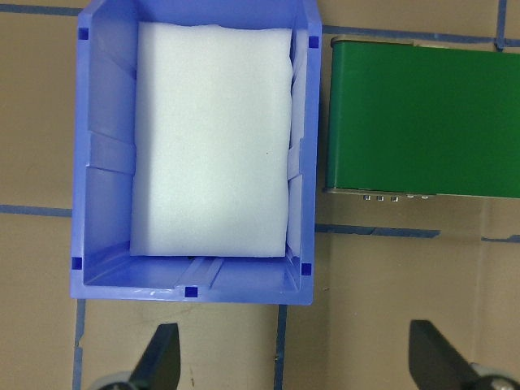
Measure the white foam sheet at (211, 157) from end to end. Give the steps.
Real span ~ 25.1 cm
Edges: (208, 255), (217, 26)
Span in pixels = sqrt((217 - 208)**2 + (255 - 26)**2) = 229 px
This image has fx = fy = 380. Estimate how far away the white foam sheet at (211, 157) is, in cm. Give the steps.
Depth = focal length * real span / span in pixels = 380 * 25.1 / 229 = 41.7 cm
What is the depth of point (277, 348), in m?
0.447
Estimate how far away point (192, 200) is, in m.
0.413
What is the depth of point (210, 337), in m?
0.446
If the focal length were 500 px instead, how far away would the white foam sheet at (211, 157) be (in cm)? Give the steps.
Depth = focal length * real span / span in pixels = 500 * 25.1 / 229 = 54.8 cm
